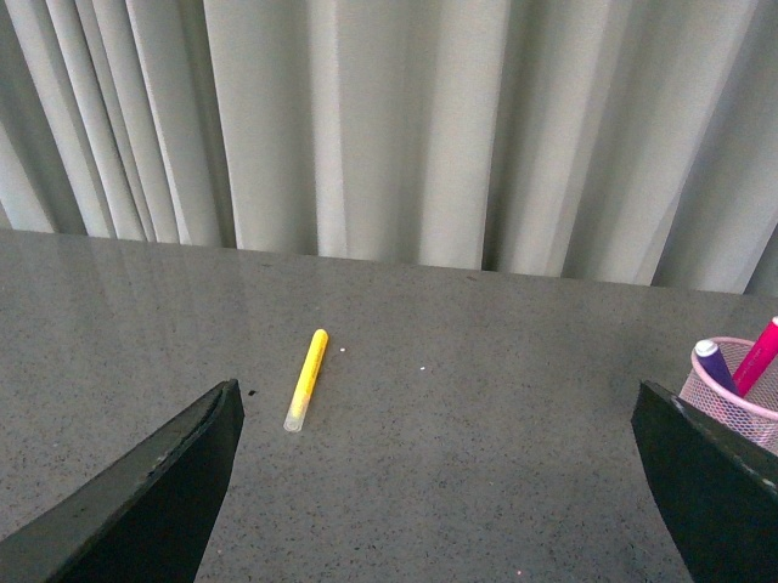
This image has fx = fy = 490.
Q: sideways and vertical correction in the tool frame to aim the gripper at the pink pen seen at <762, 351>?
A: 263 mm right and 138 mm down
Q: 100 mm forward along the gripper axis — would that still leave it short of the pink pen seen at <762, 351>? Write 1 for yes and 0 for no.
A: 1
